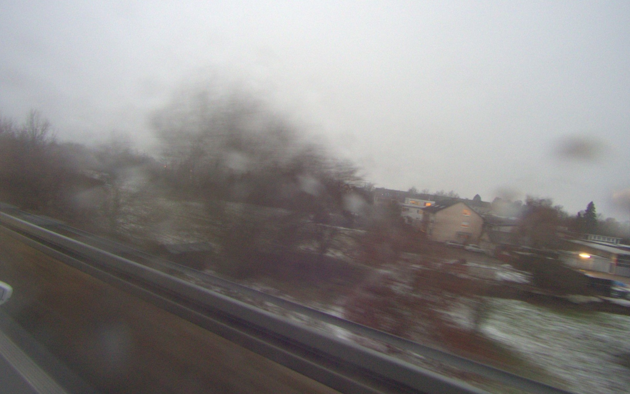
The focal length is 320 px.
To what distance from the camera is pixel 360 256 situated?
479 inches

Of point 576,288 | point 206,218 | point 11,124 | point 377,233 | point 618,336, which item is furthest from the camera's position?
point 576,288

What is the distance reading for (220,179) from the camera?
1009 centimetres

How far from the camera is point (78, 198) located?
21.2 metres

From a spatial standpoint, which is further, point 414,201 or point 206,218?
point 414,201

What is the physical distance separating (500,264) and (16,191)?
31.2 m

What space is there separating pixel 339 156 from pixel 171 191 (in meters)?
5.46

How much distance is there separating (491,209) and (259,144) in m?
20.6

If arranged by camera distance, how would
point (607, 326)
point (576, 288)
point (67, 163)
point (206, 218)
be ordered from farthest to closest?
point (576, 288), point (607, 326), point (67, 163), point (206, 218)

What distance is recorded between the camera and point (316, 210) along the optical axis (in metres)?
11.6

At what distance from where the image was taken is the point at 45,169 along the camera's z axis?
19.3m

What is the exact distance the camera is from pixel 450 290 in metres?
12.3

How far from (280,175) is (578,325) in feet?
119

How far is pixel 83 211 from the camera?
69.9 ft

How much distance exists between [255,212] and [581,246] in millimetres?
42273

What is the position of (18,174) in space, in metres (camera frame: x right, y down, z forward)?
(-17.38, -1.77, 18.86)

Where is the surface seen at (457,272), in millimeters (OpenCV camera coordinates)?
(4999, 2282, 11492)

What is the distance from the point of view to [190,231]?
11640mm

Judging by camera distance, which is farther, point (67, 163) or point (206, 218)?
point (67, 163)

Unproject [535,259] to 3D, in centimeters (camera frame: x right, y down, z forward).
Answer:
(2643, 626, 3904)

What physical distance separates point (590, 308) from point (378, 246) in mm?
40232

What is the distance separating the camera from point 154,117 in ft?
29.5

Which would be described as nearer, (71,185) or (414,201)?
(414,201)
